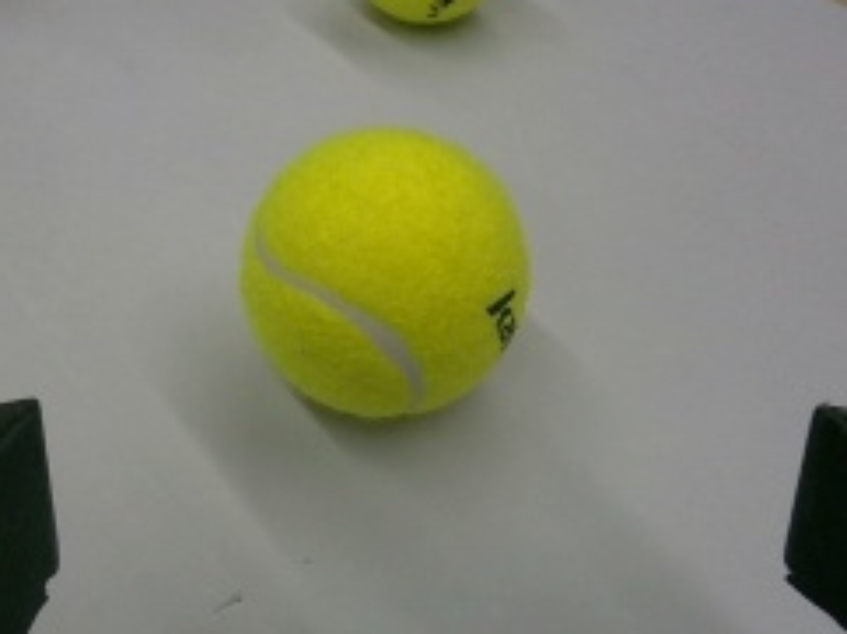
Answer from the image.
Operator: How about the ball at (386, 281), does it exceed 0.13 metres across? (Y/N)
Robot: N
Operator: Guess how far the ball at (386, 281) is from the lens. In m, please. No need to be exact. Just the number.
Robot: 0.15
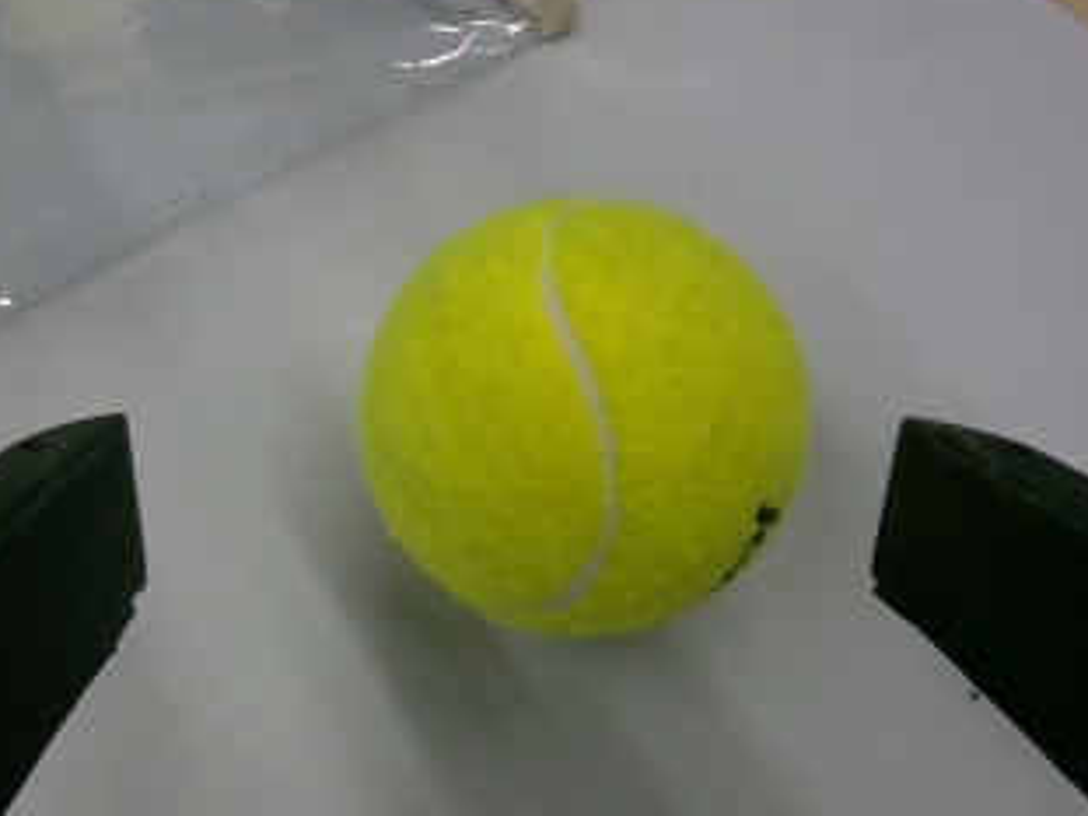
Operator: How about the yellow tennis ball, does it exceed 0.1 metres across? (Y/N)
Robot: N
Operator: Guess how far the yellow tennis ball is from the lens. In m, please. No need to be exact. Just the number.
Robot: 0.09
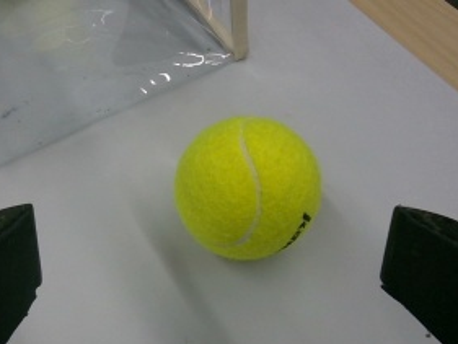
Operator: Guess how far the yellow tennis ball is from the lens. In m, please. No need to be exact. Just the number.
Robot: 0.14
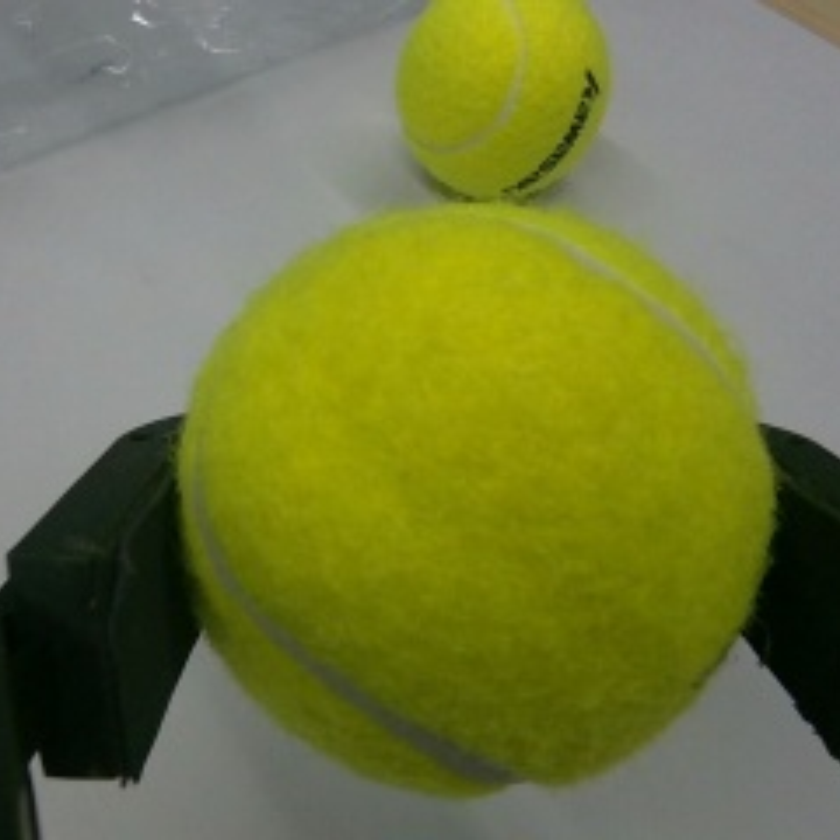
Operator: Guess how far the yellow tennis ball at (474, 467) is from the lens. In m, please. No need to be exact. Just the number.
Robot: 0.06
